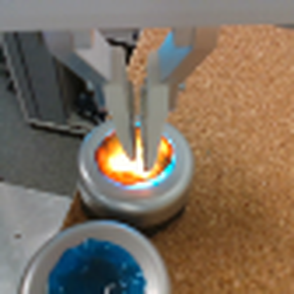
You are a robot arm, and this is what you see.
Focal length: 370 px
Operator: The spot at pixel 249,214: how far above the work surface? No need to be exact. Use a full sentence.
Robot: Relative to the work surface, the height of the spot at pixel 249,214 is 0 cm.
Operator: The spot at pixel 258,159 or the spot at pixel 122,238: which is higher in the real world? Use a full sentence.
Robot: Of the spot at pixel 258,159 and the spot at pixel 122,238, the spot at pixel 122,238 is higher.
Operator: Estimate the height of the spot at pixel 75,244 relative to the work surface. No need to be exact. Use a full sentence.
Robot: Relative to the work surface, the height of the spot at pixel 75,244 is 4 cm.
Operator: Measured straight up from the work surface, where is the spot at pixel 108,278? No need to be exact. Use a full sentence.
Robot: The spot at pixel 108,278 is 4 cm above the work surface.
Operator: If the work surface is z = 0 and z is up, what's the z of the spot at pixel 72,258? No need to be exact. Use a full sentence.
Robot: Relative to the work surface, the height of the spot at pixel 72,258 is 4 cm.
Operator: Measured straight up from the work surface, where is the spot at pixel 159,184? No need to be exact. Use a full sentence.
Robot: Relative to the work surface, the height of the spot at pixel 159,184 is 4 cm.
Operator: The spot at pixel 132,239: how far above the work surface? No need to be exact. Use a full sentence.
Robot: Relative to the work surface, the height of the spot at pixel 132,239 is 4 cm.
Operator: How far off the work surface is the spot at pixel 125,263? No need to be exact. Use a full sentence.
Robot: The spot at pixel 125,263 is 4 cm above the work surface.
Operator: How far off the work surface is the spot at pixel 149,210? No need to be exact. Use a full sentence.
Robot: Measured up from the work surface, the spot at pixel 149,210 is at 3 cm.
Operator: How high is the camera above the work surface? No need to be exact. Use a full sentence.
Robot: The lens's height over the work surface is 21 cm.
